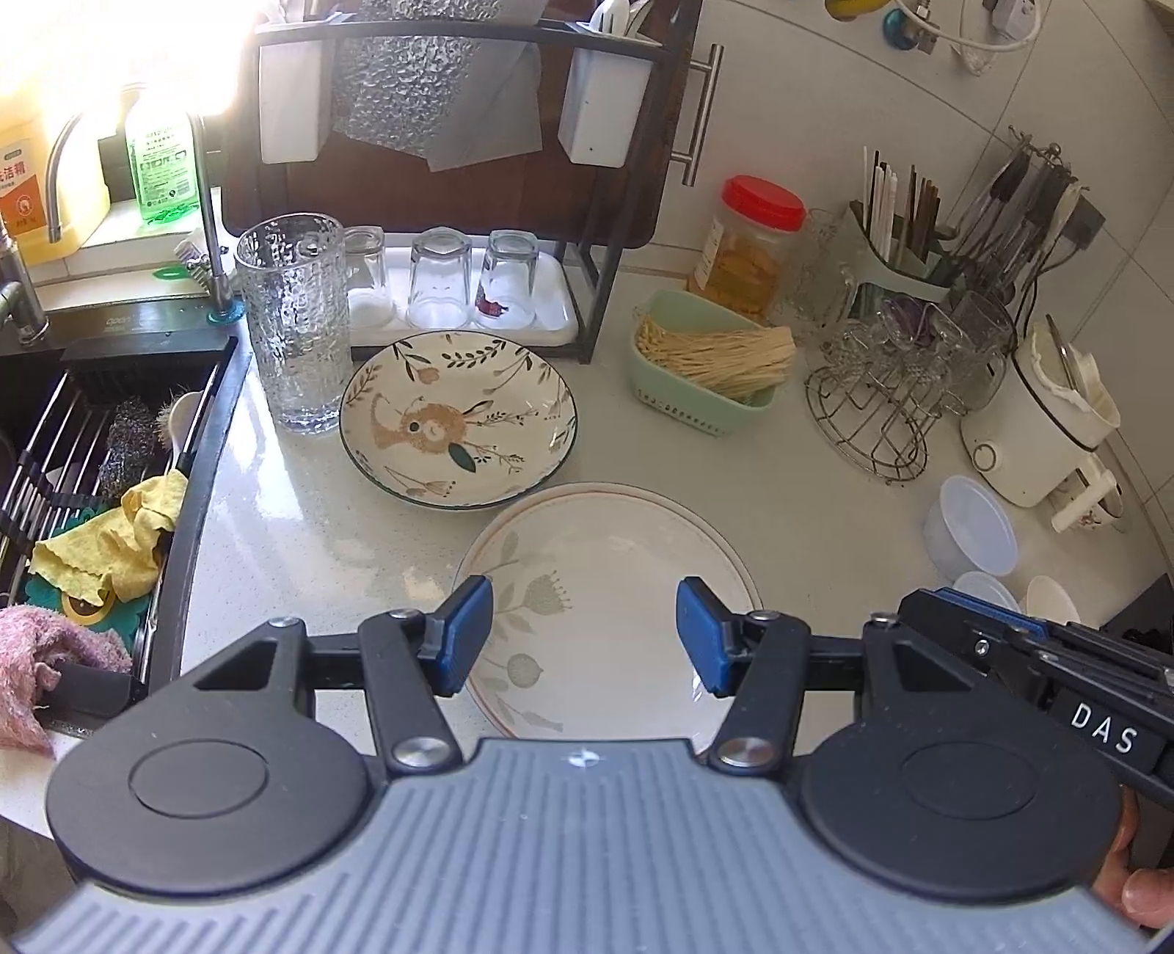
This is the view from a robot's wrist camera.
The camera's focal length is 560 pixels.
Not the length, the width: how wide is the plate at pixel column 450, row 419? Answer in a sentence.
The breadth of the plate at pixel column 450, row 419 is about 18.0 cm.
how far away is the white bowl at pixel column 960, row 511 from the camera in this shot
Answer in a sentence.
The scene depth at the white bowl at pixel column 960, row 511 is 48.8 cm.
